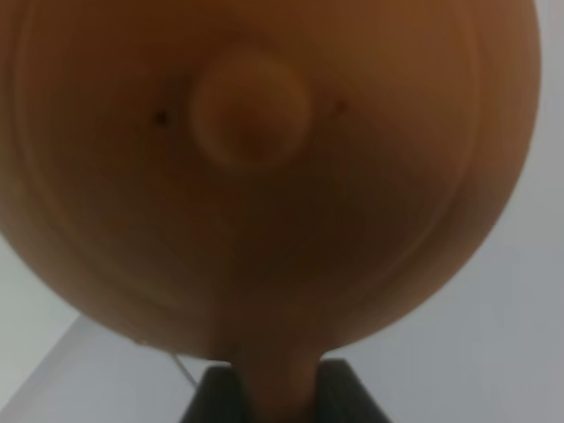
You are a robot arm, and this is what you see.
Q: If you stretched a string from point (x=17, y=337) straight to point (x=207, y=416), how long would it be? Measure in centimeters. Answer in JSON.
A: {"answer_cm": 34}
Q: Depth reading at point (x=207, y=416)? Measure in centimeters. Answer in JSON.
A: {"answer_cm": 10}
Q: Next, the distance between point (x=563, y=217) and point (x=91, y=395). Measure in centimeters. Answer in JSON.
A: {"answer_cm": 31}
